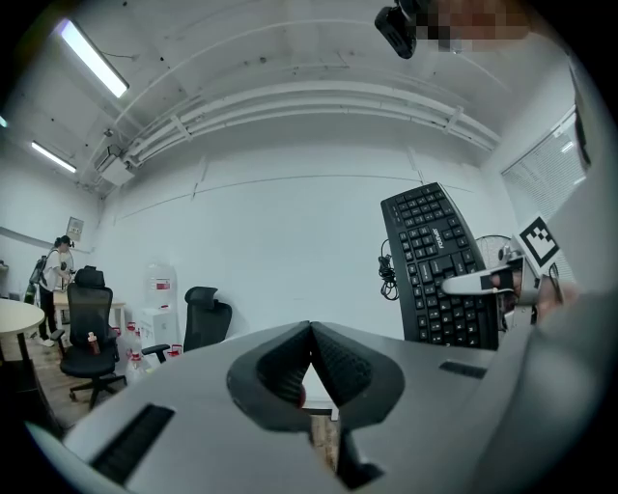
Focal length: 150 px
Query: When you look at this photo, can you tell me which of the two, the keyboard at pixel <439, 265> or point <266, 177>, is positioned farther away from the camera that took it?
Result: point <266, 177>
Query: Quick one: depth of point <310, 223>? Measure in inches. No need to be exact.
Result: ~46 in
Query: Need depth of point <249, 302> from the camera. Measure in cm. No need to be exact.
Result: ~109 cm
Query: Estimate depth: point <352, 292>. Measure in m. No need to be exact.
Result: ~1.03 m
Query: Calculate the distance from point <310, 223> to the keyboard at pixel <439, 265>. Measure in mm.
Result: ~1018 mm
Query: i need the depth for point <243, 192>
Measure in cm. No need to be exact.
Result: ~130 cm
